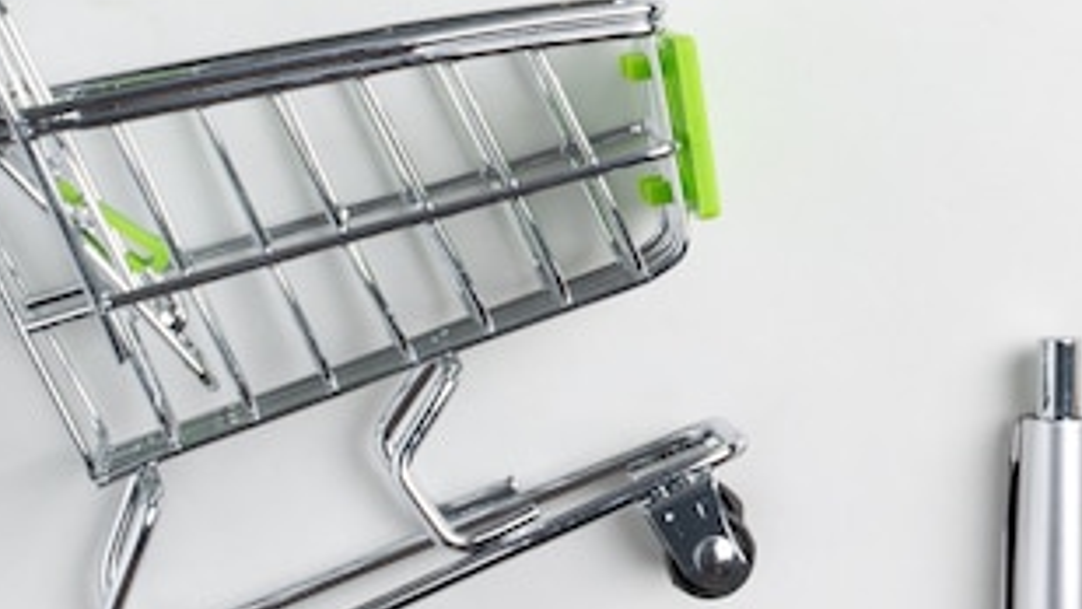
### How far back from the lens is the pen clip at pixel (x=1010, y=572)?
approximately 526 mm

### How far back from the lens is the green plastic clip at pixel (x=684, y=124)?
approximately 497 mm

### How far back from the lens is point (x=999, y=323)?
approximately 525 mm

